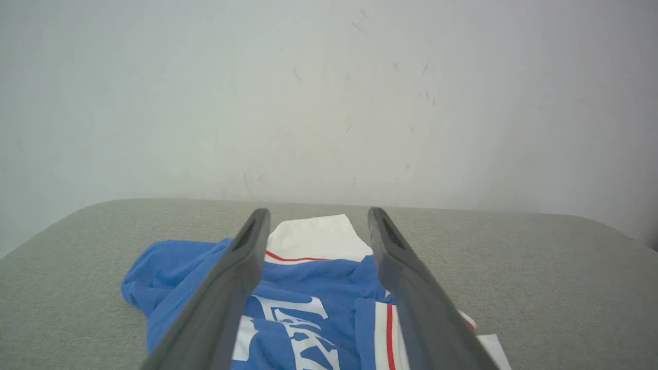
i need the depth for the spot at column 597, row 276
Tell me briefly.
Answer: About 33.5 cm.
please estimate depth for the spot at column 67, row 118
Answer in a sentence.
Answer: The spot at column 67, row 118 sits about 54.8 cm away.
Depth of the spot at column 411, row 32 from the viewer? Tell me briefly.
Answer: 50.6 cm or so.
